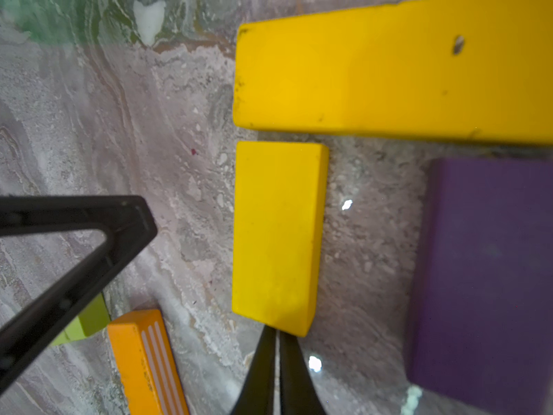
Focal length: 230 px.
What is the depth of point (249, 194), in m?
0.08
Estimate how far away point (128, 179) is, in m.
0.13
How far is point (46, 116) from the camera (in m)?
0.15
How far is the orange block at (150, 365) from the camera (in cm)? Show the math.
Real size ~ 3.0 cm
Edges: (120, 374), (174, 359)
Size in pixels = sqrt((174 - 120)**2 + (374 - 359)**2) = 56 px
Depth = focal length * real size / size in pixels = 230 * 3.0 / 56 = 12.3 cm
